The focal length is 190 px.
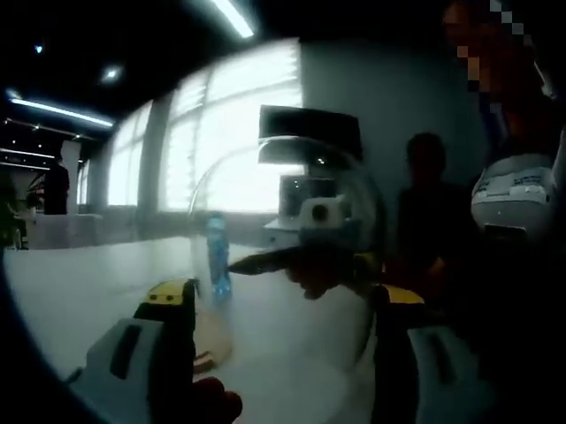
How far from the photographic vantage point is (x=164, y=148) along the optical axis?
6.436 ft

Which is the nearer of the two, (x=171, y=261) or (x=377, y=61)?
(x=171, y=261)

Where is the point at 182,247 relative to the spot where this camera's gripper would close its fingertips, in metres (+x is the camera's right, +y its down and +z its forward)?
(-0.563, 0.178, 0.768)

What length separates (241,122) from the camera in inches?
61.48

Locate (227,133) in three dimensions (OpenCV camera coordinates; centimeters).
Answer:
(-54.9, -67.6, 160.5)

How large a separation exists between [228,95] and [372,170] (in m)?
1.580

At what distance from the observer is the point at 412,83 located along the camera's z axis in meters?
1.032

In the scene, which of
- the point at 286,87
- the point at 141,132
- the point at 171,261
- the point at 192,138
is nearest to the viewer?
the point at 171,261

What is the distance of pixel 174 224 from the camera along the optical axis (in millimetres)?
1780

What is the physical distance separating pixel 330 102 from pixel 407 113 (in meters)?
0.618

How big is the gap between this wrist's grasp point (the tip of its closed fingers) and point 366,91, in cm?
156.7

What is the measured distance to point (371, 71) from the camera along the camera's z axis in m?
1.165

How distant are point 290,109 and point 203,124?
1216 mm

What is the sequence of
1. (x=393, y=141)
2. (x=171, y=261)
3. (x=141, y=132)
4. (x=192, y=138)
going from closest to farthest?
(x=171, y=261) < (x=393, y=141) < (x=192, y=138) < (x=141, y=132)

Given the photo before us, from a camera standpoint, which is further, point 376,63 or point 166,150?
point 166,150

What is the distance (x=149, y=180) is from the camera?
204.1 centimetres

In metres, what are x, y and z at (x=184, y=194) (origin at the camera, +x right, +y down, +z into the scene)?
(-1.064, -0.116, 1.750)

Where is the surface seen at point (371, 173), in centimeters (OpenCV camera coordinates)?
(57.8, -21.8, 116.0)

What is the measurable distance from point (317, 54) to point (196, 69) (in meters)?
1.791

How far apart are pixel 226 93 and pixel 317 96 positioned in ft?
3.271

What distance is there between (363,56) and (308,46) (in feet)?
1.930

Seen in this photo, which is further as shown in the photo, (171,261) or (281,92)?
(281,92)

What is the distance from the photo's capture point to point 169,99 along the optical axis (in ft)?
6.826

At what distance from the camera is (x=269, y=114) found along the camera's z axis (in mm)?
965

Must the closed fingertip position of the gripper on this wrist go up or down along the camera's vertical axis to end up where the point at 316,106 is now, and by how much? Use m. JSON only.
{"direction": "up", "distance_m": 0.842}

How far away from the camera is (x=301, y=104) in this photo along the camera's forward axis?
1375 mm

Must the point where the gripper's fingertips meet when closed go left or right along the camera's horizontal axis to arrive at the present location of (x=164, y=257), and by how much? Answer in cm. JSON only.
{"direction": "left", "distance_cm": 53.2}
